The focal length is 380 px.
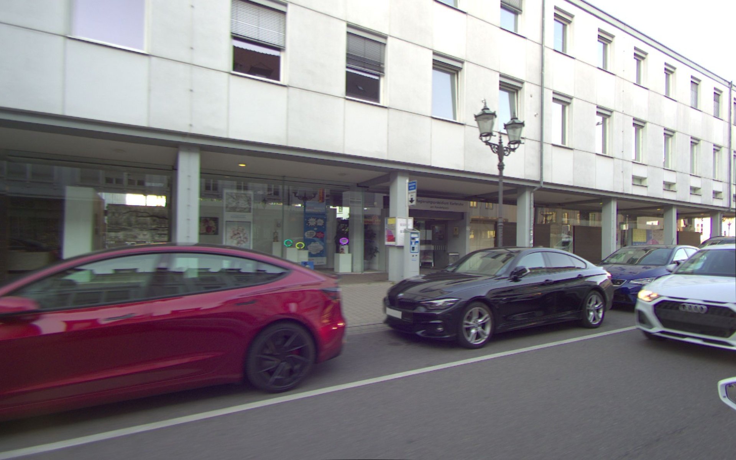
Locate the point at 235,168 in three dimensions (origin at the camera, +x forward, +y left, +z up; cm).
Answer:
(1212, 433, 200)

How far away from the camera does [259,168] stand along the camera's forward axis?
12.2m

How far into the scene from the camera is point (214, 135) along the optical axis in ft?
30.3

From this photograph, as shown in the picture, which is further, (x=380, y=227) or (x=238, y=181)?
(x=380, y=227)

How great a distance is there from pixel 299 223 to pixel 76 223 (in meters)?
7.42

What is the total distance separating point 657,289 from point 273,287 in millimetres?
5845

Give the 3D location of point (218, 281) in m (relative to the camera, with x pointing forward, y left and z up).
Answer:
(4.89, 1.97, -0.61)

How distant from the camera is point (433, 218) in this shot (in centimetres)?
1891

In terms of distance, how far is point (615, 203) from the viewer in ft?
74.9

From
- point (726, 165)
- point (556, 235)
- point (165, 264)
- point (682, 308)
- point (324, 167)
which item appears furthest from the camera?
point (726, 165)

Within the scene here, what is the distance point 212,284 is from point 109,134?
599 centimetres

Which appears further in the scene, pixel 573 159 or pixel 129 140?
pixel 573 159

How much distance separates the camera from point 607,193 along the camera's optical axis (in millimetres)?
18125

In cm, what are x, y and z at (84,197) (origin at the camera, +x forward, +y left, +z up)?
(1044, 792, 93)

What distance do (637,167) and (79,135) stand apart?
75.4 feet

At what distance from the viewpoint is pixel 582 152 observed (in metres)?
16.9

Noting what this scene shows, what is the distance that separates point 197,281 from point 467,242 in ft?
46.9

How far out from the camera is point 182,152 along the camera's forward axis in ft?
29.9

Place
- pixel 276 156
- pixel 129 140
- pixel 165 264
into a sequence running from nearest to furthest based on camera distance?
1. pixel 165 264
2. pixel 129 140
3. pixel 276 156

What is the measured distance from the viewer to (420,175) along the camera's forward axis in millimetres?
13542

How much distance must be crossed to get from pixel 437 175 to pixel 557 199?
10.3m

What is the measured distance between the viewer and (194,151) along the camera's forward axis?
365 inches

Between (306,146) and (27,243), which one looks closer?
(306,146)
